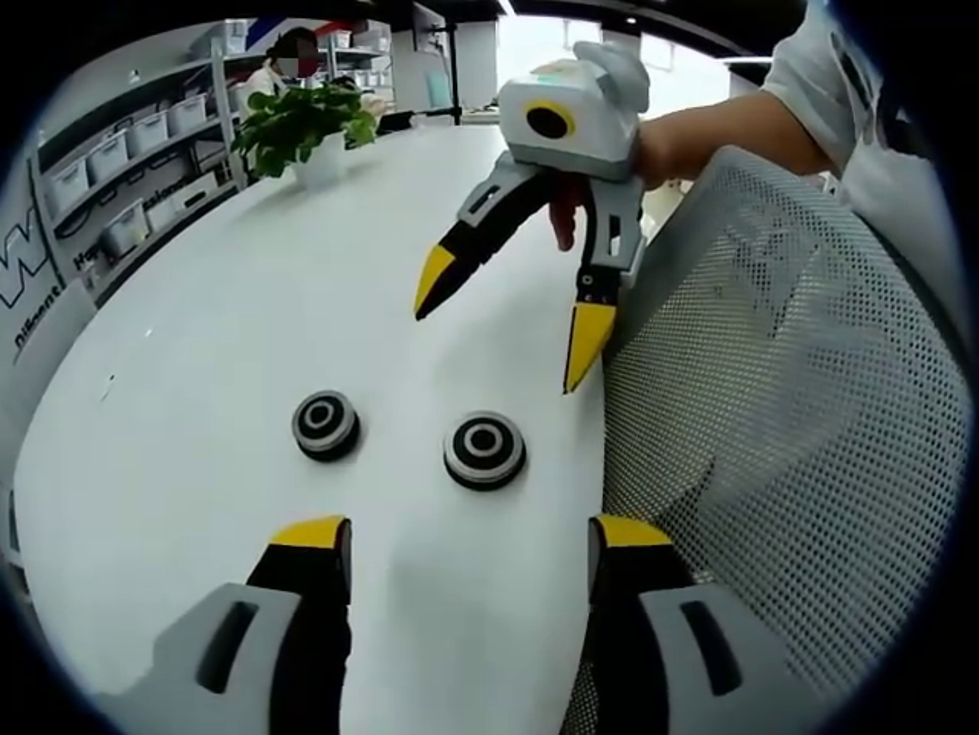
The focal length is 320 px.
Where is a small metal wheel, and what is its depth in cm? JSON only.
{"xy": [484, 450], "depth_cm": 16.2}
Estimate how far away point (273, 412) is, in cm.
19.9
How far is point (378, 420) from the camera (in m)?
0.196
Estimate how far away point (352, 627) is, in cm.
11.5
